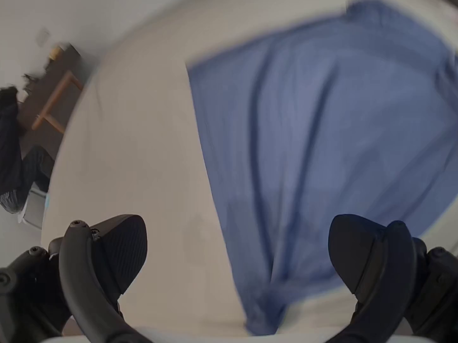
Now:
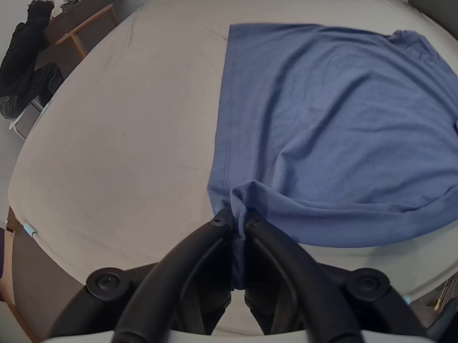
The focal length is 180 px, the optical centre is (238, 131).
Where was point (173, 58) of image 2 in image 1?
[145, 121]
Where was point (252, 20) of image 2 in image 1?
[205, 50]
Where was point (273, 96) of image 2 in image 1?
[252, 135]
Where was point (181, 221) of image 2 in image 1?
[214, 280]
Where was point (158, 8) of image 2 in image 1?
[114, 62]
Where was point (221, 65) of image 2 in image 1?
[192, 115]
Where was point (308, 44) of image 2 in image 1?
[268, 59]
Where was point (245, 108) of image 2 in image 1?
[230, 157]
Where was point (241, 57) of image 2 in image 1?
[208, 98]
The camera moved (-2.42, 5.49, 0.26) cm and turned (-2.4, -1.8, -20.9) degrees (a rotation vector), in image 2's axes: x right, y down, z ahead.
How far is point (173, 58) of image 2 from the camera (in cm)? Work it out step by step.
Match in image 1: (145, 121)
Lens distortion: too large to triangulate
Depth ~ 36.6 cm
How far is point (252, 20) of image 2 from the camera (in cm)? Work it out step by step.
Match in image 1: (205, 50)
Lens distortion: too large to triangulate
Depth ~ 43.5 cm
